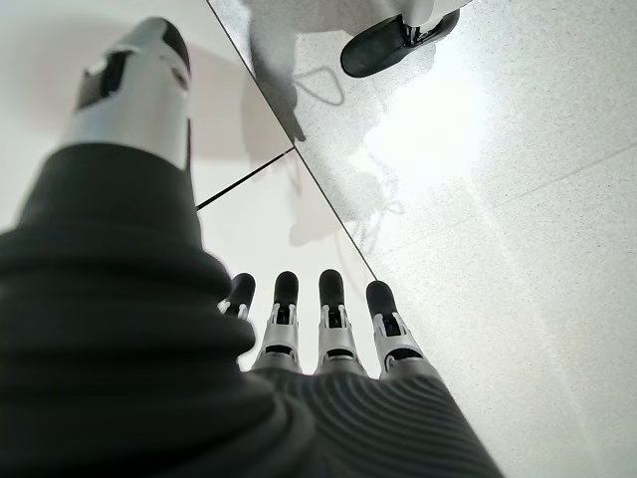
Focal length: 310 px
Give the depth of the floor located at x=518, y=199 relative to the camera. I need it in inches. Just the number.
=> 22.3
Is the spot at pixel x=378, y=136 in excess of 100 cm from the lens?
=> No.
